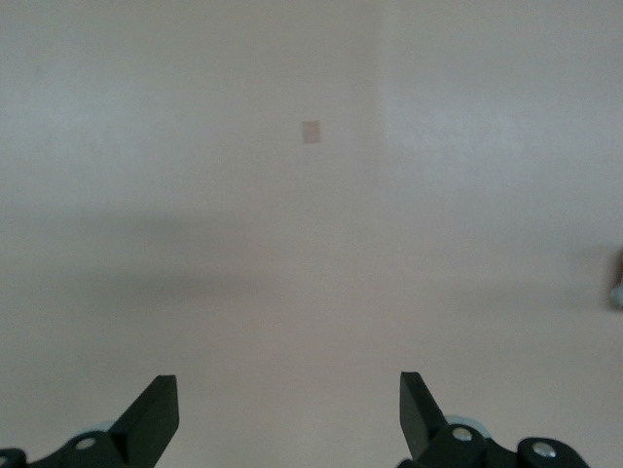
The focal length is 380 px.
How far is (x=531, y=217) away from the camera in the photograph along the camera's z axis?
55.0 cm

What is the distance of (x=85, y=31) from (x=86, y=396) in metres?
0.537

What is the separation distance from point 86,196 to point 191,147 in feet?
0.556

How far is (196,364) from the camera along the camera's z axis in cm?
58.4

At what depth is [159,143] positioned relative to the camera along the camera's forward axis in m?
0.527

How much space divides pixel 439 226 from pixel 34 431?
0.712 meters

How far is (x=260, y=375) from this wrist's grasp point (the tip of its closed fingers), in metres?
0.457

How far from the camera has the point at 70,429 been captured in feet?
1.973

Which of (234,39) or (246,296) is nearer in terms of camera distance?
(234,39)

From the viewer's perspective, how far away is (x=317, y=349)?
582mm

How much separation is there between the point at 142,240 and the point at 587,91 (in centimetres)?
66.5

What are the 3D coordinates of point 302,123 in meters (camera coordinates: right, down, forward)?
(-0.017, -0.160, 0.525)

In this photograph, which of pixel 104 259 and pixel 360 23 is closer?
pixel 360 23

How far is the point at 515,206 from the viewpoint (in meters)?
0.547

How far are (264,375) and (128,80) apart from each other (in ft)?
1.547

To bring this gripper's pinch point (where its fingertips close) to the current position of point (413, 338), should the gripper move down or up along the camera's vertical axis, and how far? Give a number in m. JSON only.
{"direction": "down", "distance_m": 0.093}

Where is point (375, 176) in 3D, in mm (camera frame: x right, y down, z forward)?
(86, -87, 538)

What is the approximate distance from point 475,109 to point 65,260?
0.631 meters

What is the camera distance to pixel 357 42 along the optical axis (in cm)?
50.7

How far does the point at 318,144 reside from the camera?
53.0cm

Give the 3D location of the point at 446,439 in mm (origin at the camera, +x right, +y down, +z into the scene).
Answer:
(36, 55, 103)

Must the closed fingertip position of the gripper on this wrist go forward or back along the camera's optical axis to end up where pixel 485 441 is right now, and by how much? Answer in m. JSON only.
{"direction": "back", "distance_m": 0.062}

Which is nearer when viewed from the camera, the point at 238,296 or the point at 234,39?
the point at 234,39

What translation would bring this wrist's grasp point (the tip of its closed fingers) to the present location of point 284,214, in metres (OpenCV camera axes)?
(-0.033, -0.096, 0.382)

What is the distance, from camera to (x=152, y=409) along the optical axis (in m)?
0.126
